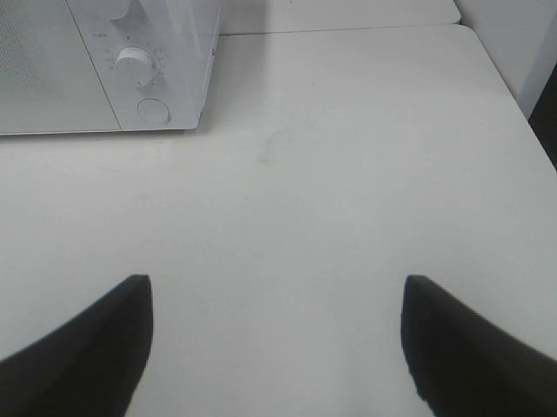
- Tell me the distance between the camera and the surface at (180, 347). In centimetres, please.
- ~36.2 centimetres
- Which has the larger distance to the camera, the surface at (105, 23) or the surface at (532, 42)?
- the surface at (532, 42)
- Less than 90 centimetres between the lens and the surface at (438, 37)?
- yes
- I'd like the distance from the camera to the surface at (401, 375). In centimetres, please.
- ~33.5 centimetres
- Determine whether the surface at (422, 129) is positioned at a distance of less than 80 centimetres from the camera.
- yes
